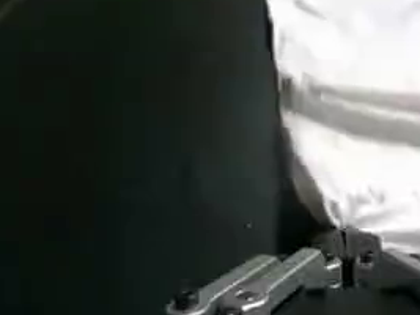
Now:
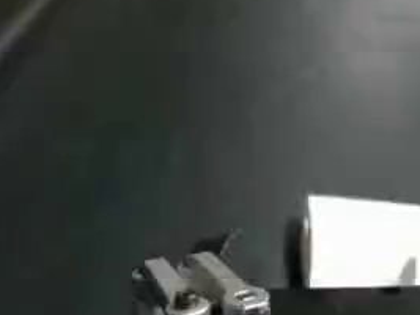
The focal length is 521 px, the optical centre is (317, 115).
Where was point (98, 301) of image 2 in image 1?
[59, 202]
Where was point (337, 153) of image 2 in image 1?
[265, 90]
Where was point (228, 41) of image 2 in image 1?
[172, 22]
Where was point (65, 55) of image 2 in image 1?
[28, 44]
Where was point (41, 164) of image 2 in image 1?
[10, 119]
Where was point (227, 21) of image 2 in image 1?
[171, 8]
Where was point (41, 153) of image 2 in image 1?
[10, 111]
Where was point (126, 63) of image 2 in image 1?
[82, 45]
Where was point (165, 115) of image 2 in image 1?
[116, 77]
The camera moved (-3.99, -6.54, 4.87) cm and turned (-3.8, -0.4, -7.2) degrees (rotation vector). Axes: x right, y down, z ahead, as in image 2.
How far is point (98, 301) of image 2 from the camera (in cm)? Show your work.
Same point in image 1: (59, 202)
Lens distortion: small
Without the rotation = (59, 202) rotated by (3.8, 0.4, 7.2) degrees = (59, 134)
Parallax in y = 134 − 301 = -167 px
Pixels from centre = 134 − 115 = 19 px
Depth = (focal length × move down − pixels from centre × move ahead) / parallax = (521 × (-6.54) − 19 × 4.87) / (-167) = (-3407.34 − 92.53) / (-167) = -3499.87 / (-167) = 21.0 cm
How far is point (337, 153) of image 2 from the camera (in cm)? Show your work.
Same point in image 1: (265, 90)
Lens distortion: small
Without the rotation = (265, 90) rotated by (3.8, 0.4, 7.2) degrees = (274, 49)
Parallax in y = 49 − 153 = -104 px
Pixels from centre = 49 − 115 = -66 px
Depth = (focal length × move down − pixels from centre × move ahead) / parallax = (521 × (-6.54) − (-66) × 4.87) / (-104) = (-3407.34 − (-321.42)) / (-104) = -3085.92 / (-104) = 29.7 cm
